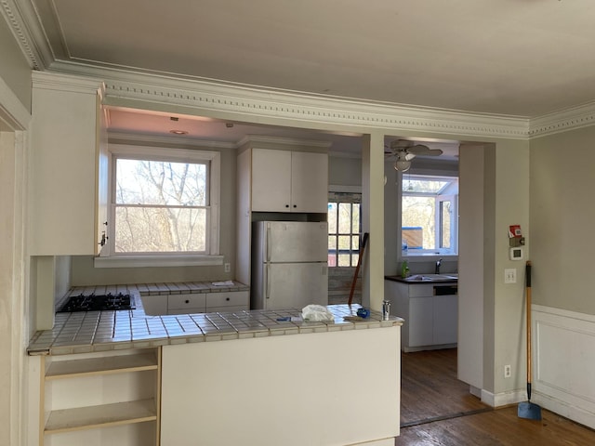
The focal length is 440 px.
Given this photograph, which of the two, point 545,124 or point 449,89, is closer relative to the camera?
point 449,89

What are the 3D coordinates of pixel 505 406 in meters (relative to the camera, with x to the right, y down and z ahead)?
(1.76, 1.55, 3.72)

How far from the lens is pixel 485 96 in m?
3.09

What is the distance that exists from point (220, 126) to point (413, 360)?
3279 millimetres

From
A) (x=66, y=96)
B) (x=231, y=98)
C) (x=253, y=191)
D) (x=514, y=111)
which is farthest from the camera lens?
(x=253, y=191)

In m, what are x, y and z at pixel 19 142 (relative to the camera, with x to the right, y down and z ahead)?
(-1.27, -0.37, 2.02)

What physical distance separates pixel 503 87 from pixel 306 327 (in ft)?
6.64

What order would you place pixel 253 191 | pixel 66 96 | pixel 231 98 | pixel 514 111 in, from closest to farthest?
pixel 66 96 < pixel 231 98 < pixel 514 111 < pixel 253 191

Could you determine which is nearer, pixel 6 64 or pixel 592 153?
pixel 6 64

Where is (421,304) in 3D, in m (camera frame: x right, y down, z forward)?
(1.46, 0.96, 5.19)

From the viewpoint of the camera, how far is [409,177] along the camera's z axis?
598 cm

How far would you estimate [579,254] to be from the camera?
11.2 ft

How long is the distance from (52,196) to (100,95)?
1.95ft

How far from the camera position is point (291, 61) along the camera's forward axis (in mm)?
2465

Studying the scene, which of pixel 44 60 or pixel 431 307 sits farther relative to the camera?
pixel 431 307

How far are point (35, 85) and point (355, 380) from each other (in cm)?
247

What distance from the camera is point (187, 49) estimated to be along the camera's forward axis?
2.32 metres

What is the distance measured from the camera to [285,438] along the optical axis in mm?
2664

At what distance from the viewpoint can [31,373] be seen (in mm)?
2150

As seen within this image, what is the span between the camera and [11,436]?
199 centimetres

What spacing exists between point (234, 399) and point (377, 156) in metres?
1.97

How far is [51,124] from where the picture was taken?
218 cm

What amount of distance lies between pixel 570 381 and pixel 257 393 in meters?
2.58
